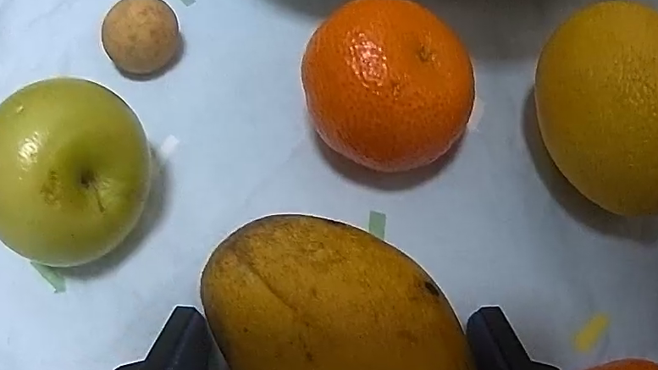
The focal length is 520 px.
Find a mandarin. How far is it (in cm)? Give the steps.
Location: (386, 75)
Endpoints: (308, 44), (466, 122)
Size in the image = sqrt((466 - 308)^2 + (122 - 44)^2) = 176 px
True size ≈ 4.4 cm
Depth = focal length * true size / size in the image = 520 * 4.4 / 176 = 13.0 cm
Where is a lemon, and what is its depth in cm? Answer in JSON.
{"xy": [627, 102], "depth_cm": 10.8}
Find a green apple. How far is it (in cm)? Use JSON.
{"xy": [62, 163], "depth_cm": 10.5}
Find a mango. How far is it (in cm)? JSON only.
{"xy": [344, 347], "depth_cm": 9.3}
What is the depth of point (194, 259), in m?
0.134
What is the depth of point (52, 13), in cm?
17.5
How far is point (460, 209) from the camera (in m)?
0.142
